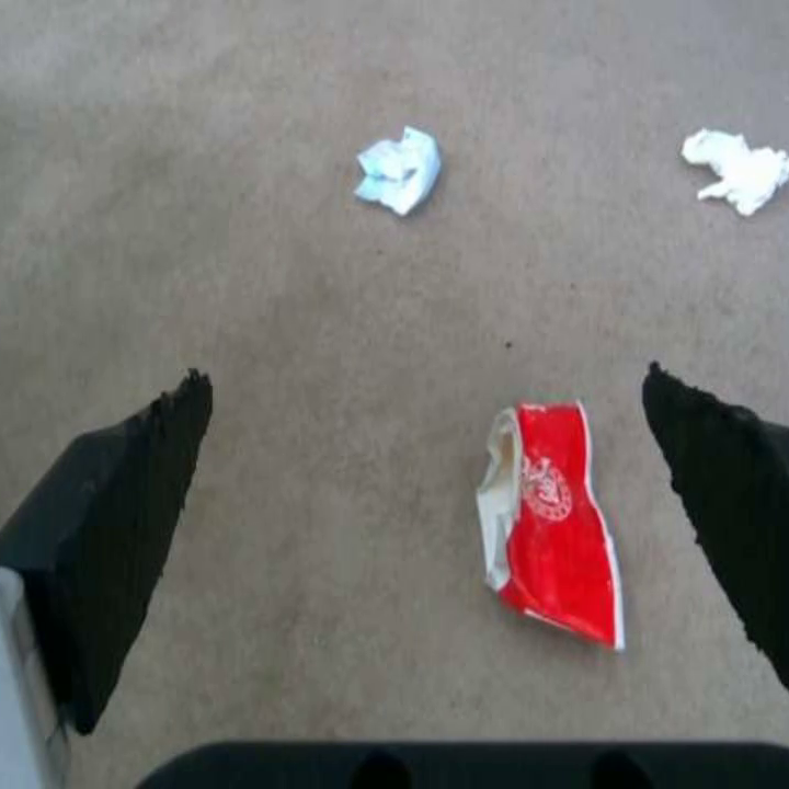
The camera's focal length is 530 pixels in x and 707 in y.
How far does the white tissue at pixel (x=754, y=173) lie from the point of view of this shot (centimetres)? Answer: Its depth is about 59.6 cm.
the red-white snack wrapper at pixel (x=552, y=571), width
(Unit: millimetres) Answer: I'd estimate 92 mm.
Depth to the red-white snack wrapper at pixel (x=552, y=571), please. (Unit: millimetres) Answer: 371 mm, roughly.
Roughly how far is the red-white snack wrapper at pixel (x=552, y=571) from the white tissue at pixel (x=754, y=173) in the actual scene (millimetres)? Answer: The distance is about 465 mm.
